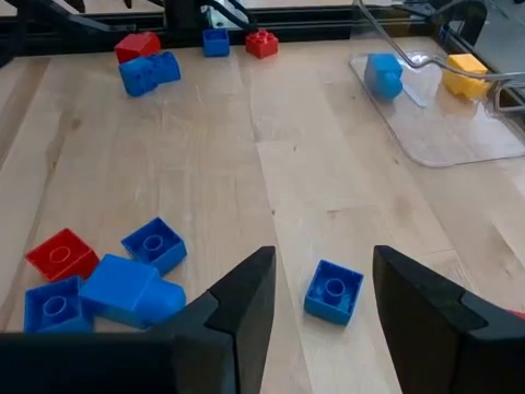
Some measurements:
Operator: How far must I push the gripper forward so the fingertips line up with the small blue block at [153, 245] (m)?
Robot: 0.134m.
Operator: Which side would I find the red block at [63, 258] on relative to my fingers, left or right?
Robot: Left.
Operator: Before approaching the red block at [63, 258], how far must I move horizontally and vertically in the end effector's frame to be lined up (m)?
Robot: Left 0.165m; down 0.067m.
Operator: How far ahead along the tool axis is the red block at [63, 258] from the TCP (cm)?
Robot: 11.5cm.
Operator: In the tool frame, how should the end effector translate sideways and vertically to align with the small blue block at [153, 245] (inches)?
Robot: Left 4.4in; down 2.7in.
